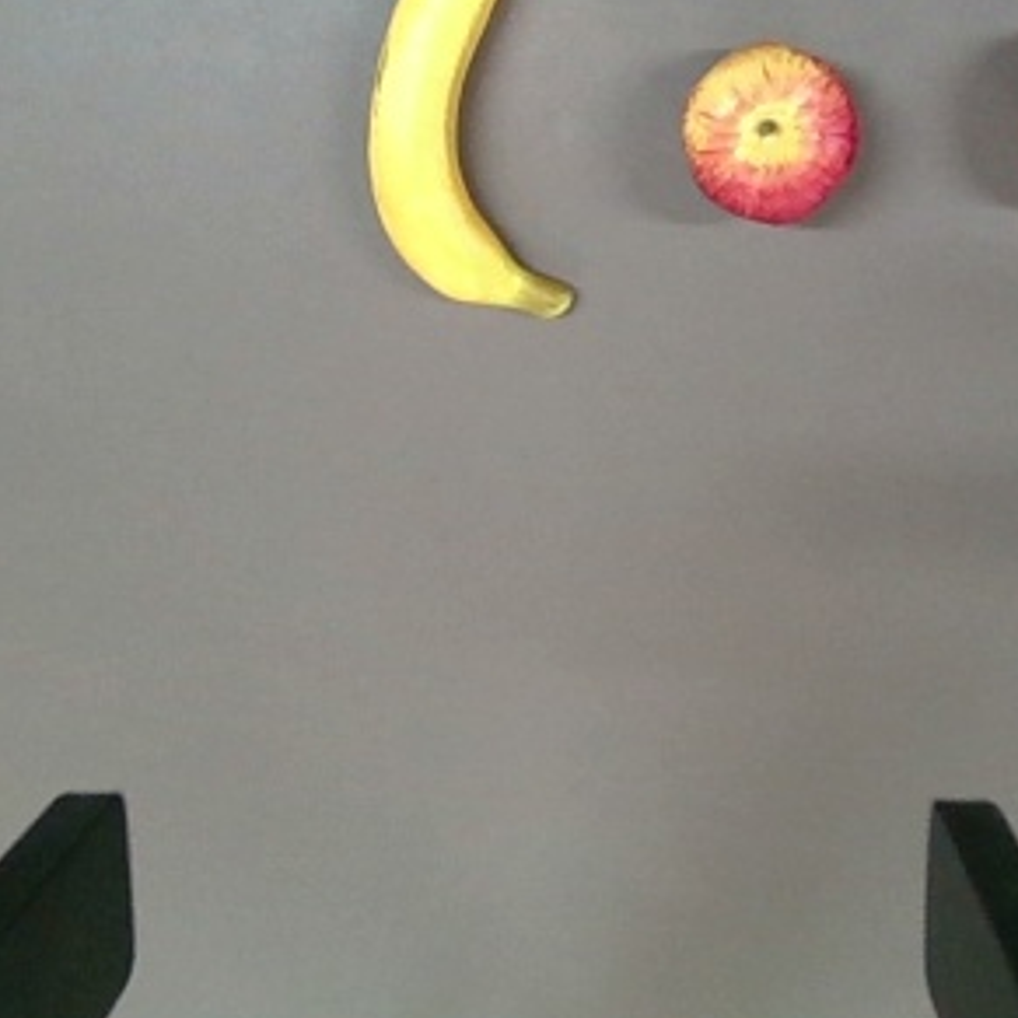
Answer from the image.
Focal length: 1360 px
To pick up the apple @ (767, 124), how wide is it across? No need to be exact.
approximately 7 cm
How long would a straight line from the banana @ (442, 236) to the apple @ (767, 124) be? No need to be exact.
approximately 15 cm
